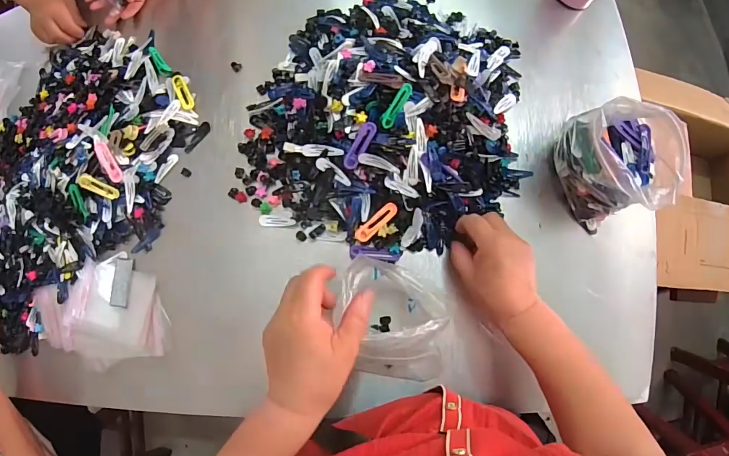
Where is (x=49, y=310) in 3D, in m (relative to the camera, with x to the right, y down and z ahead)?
(-0.432, 0.095, 0.496)

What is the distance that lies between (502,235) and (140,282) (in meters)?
0.425

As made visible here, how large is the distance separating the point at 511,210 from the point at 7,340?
2.390ft

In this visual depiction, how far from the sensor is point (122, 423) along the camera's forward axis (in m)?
1.031

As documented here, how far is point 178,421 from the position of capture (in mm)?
1301

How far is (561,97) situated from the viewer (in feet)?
1.822

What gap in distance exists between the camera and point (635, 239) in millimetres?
515

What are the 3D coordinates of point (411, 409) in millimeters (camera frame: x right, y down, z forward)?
(47, 169, 397)

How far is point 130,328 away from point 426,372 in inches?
14.52

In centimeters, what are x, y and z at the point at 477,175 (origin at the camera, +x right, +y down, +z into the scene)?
(13.2, -6.4, 51.2)

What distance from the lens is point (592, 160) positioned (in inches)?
16.27

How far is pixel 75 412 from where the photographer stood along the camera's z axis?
72.6 centimetres

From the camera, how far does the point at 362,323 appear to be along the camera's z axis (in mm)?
379

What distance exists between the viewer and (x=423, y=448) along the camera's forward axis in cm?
29.3

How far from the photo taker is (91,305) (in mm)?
489
